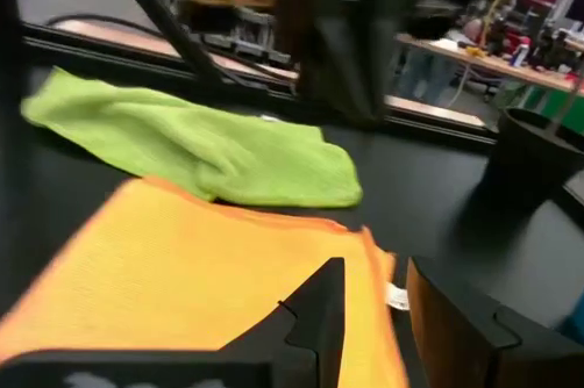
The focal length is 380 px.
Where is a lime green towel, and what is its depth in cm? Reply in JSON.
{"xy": [253, 160], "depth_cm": 35.1}
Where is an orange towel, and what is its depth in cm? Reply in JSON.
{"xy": [178, 267], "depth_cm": 22.5}
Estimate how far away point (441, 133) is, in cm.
58.6
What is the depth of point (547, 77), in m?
2.352
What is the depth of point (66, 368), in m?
0.036
